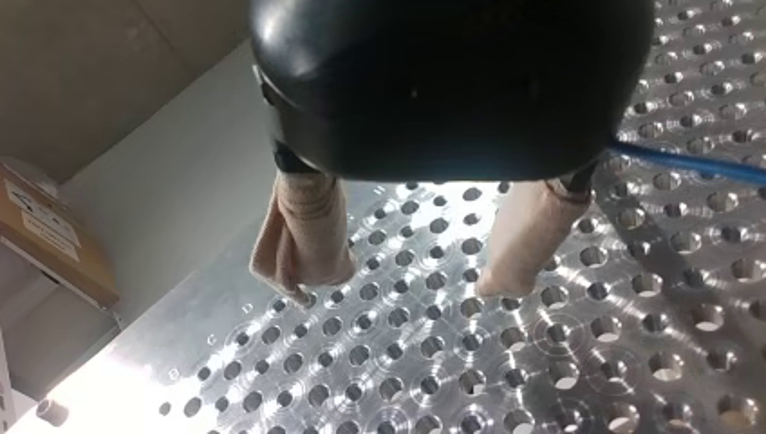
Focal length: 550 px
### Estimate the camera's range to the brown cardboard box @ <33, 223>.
132.3 centimeters

